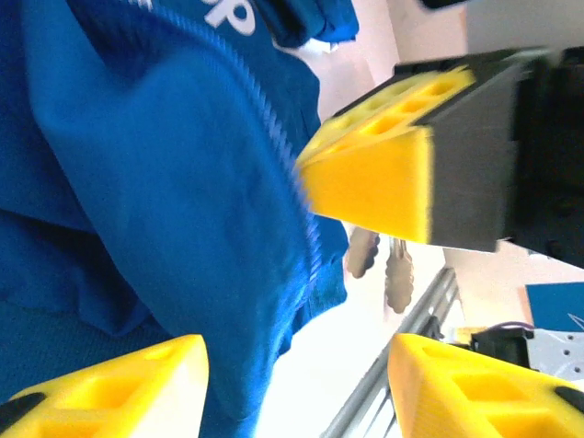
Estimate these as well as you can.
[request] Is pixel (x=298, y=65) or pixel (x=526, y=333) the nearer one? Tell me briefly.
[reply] For pixel (x=298, y=65) versus pixel (x=526, y=333), closer to the camera is pixel (x=298, y=65).
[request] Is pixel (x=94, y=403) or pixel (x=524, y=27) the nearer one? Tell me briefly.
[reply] For pixel (x=94, y=403) versus pixel (x=524, y=27), closer to the camera is pixel (x=94, y=403).
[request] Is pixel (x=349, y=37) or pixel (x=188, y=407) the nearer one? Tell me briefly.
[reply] For pixel (x=349, y=37) versus pixel (x=188, y=407), closer to the camera is pixel (x=188, y=407).
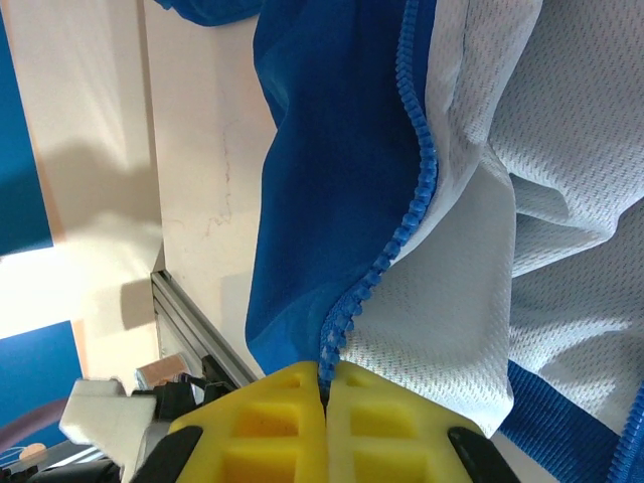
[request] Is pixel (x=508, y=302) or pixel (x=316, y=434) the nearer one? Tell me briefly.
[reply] For pixel (x=508, y=302) versus pixel (x=316, y=434), closer to the camera is pixel (x=316, y=434).
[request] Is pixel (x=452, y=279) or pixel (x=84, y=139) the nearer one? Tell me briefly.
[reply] For pixel (x=452, y=279) versus pixel (x=84, y=139), closer to the camera is pixel (x=452, y=279).
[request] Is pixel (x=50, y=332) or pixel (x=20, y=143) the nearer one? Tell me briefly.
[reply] For pixel (x=50, y=332) versus pixel (x=20, y=143), closer to the camera is pixel (x=20, y=143).
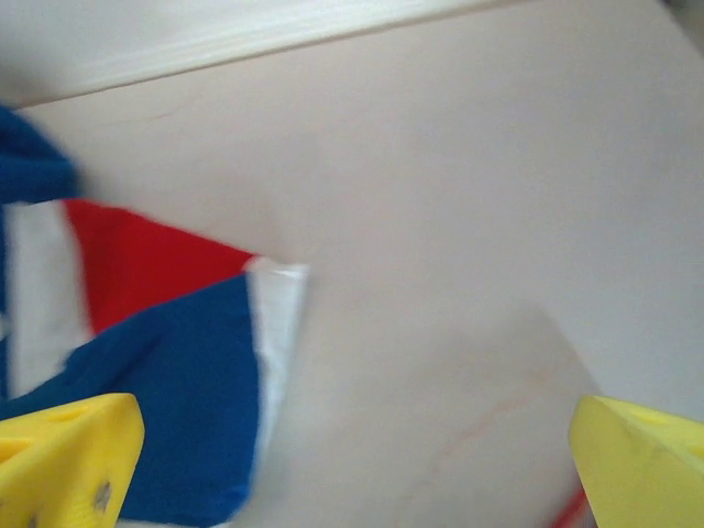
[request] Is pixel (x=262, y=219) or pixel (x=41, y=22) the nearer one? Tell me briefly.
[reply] For pixel (x=262, y=219) versus pixel (x=41, y=22), closer to the camera is pixel (x=262, y=219).
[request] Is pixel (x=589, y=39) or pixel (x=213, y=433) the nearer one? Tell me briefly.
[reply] For pixel (x=589, y=39) versus pixel (x=213, y=433), closer to the camera is pixel (x=213, y=433).
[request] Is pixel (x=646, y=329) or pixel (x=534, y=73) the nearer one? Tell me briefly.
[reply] For pixel (x=646, y=329) versus pixel (x=534, y=73), closer to the camera is pixel (x=646, y=329).
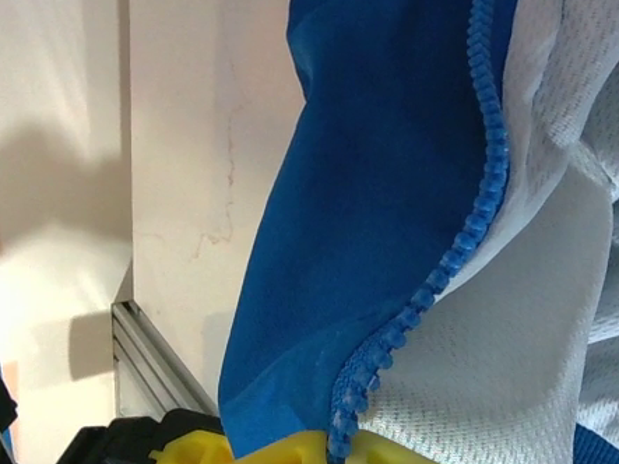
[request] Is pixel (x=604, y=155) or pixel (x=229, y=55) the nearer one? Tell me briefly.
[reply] For pixel (x=604, y=155) versus pixel (x=229, y=55), closer to the camera is pixel (x=604, y=155).
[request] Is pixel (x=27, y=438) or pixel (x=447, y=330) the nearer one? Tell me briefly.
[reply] For pixel (x=27, y=438) versus pixel (x=447, y=330), closer to the camera is pixel (x=447, y=330).
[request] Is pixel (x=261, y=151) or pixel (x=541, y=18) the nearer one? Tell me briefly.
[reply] For pixel (x=261, y=151) versus pixel (x=541, y=18), closer to the camera is pixel (x=541, y=18).
